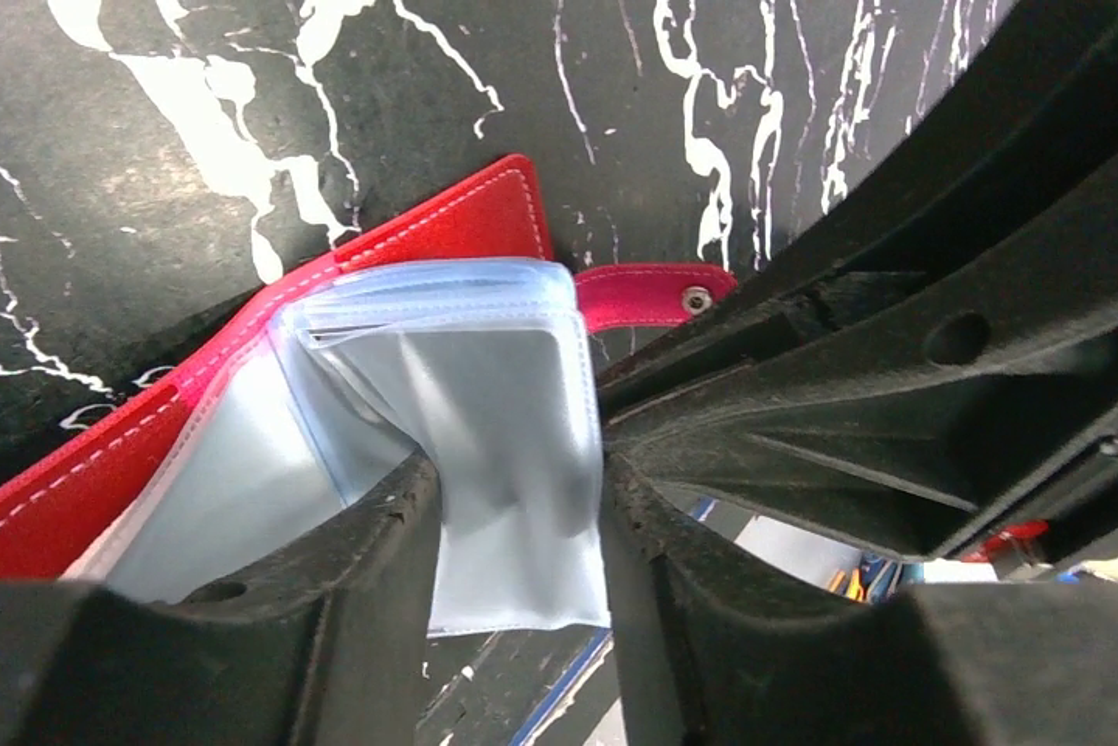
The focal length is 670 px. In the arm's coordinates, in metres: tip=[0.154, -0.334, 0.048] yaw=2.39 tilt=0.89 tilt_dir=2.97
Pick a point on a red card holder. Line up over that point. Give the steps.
Red card holder: pixel (33, 524)
Spot straight below the gripper: (516, 459)
Gap right in the picture ≈ -0.083 m
Gap up in the picture ≈ 0.013 m (measured in the arm's xy plane; from this camera angle, the point appears below the landing spot)
Picture right, in the arm's axes = (cos(yaw), sin(yaw)) = (cos(2.39), sin(2.39)) = (-0.731, 0.683)
Picture up, in the arm's axes = (-sin(yaw), cos(yaw)) = (-0.683, -0.731)
Move = gap right * picture right + gap up * picture up = -0.083 * (-0.731, 0.683) + 0.013 * (-0.683, -0.731) = (0.052, -0.066) m
Target = tip + move = (0.154, -0.334) + (0.052, -0.066) = (0.206, -0.400) m
Length of the move = sqrt(0.052^2 + (-0.066)^2) = 0.084 m
Already lined up (within 0.02 m)? 0.084 >= 0.02, so no
